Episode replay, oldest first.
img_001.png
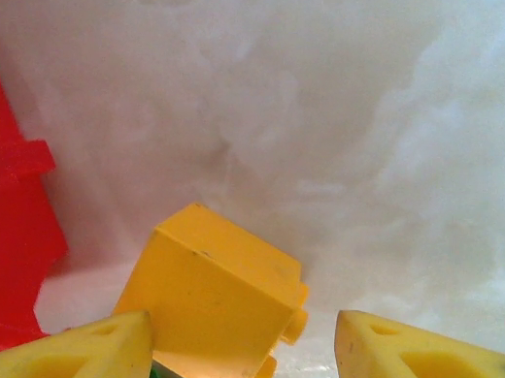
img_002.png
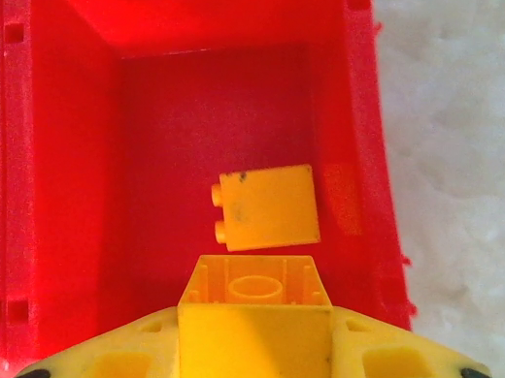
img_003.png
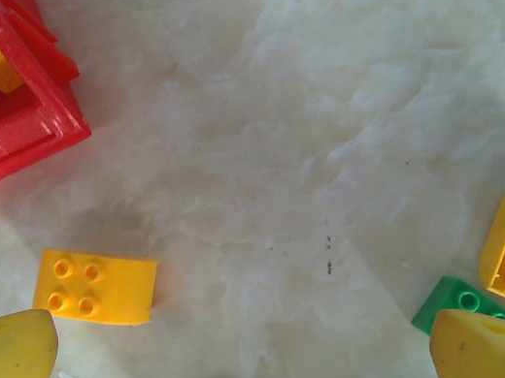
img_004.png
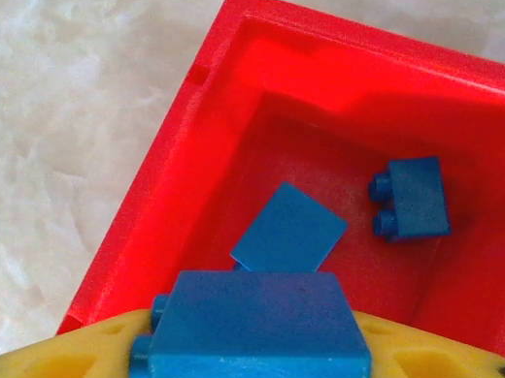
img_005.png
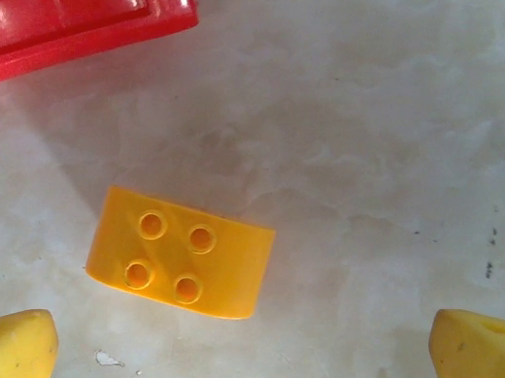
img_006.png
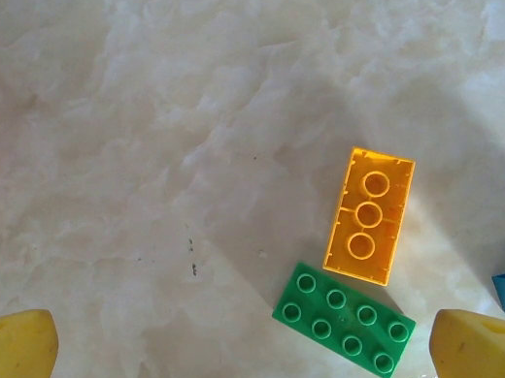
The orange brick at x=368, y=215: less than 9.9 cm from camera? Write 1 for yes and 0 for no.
0
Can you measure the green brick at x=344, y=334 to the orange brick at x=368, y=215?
6.0 cm
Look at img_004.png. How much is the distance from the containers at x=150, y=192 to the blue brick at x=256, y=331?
6.6 cm
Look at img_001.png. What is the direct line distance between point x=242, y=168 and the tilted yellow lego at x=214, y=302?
4.3 cm
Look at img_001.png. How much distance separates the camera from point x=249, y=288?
8.8 cm
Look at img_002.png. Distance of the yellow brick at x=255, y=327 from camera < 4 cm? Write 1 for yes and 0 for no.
0
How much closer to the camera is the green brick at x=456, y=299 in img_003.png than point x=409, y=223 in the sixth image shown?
2.9 cm
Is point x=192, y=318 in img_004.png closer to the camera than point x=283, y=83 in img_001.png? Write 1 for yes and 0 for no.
1
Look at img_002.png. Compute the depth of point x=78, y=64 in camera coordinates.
15.3 cm
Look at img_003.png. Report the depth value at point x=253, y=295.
21.3 cm
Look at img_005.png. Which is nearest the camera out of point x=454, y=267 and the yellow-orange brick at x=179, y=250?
the yellow-orange brick at x=179, y=250
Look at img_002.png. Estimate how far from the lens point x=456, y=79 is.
19.3 cm
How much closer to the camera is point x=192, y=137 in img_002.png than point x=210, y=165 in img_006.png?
3.3 cm
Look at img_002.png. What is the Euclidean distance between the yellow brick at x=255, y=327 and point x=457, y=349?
15.4 cm
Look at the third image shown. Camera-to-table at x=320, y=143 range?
22.3 cm
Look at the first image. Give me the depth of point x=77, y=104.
12.2 cm
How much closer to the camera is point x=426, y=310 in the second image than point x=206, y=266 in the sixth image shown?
3.4 cm
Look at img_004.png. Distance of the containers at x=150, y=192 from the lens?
11.9 cm
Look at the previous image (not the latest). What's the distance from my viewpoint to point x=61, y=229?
16.0 cm
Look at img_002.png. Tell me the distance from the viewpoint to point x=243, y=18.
17.6 cm
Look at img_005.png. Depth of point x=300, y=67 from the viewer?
16.3 cm
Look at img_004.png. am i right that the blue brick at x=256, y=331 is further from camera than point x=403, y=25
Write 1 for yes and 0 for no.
0
